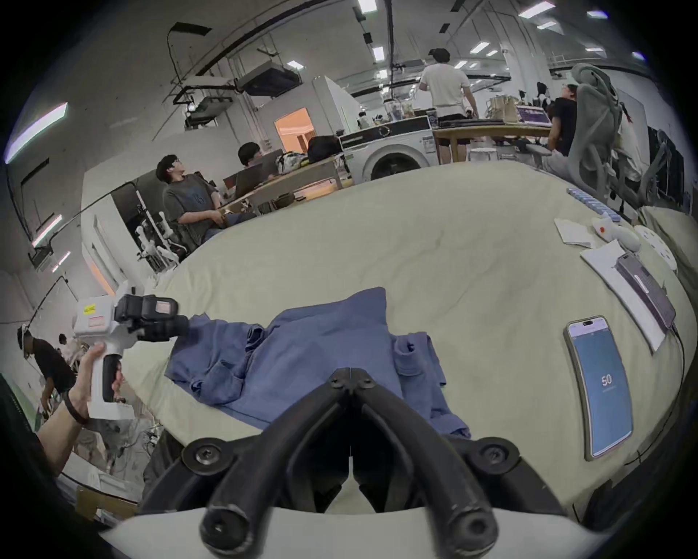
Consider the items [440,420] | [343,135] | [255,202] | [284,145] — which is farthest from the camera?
[284,145]

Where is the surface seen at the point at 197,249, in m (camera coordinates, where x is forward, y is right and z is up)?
(1.158, -1.031, 0.204)

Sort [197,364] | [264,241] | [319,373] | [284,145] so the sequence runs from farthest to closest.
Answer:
1. [284,145]
2. [264,241]
3. [197,364]
4. [319,373]

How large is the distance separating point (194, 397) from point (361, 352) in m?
0.251

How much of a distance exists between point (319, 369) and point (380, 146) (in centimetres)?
131.5

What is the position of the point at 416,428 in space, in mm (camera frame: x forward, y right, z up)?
(61, 25, -55)

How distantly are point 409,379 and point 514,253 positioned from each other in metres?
0.259

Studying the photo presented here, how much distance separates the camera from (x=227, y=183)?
13.846 ft

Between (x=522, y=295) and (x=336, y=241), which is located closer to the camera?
(x=522, y=295)

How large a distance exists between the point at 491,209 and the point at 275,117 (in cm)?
675.2

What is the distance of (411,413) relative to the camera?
6.7cm

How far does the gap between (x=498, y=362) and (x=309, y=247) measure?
451 millimetres

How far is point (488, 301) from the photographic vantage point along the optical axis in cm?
21.3

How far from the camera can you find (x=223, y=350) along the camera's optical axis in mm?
259

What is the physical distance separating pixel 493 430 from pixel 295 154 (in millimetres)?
1574

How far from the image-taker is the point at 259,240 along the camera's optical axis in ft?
2.398

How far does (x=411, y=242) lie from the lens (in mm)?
370

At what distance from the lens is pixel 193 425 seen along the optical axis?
184 mm

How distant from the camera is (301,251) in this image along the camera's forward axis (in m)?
0.501

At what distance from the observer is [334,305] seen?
27.8 cm

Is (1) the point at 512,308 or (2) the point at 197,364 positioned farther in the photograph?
(2) the point at 197,364

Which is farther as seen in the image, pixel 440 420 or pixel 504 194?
pixel 504 194

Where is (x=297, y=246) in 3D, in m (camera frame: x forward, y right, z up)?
(0.536, -0.137, 0.089)
